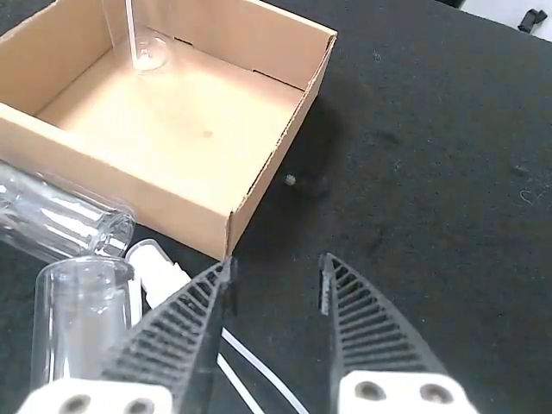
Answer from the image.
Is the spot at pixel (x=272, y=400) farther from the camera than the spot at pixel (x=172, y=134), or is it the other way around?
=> spot at pixel (x=172, y=134)
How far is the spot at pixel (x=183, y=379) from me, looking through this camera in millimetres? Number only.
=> 84
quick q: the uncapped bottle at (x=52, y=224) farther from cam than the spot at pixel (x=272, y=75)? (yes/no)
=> no
